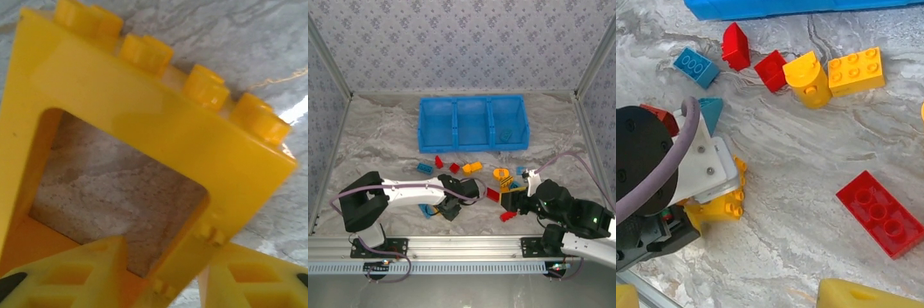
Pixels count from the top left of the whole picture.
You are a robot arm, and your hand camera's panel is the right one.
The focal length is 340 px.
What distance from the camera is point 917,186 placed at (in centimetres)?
28.8

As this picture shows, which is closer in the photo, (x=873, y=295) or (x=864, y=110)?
(x=873, y=295)

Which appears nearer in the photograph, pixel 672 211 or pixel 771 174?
pixel 672 211

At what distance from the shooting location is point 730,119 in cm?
40.2

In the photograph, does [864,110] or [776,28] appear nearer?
[864,110]

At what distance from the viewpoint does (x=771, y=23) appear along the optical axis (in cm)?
43.4

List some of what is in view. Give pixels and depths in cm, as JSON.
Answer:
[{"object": "blue brick", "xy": [696, 67], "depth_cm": 43.3}, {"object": "red plate", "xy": [881, 213], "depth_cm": 27.1}, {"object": "yellow brick", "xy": [856, 71], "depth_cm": 33.1}]

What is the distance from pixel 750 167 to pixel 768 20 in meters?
0.199

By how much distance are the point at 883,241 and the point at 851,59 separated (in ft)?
0.562

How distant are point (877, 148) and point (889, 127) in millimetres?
23

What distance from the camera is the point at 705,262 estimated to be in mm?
341

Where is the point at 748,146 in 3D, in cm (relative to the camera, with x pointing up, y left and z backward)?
(0.8, 2.5, -37.5)

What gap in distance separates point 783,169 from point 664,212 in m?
0.132

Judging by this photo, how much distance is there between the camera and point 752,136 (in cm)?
37.8

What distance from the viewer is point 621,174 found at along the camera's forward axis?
0.493 ft

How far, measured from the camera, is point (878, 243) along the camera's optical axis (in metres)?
0.263

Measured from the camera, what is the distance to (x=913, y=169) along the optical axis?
29.5cm

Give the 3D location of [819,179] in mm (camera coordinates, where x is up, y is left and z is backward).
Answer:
(-24, -45, -325)
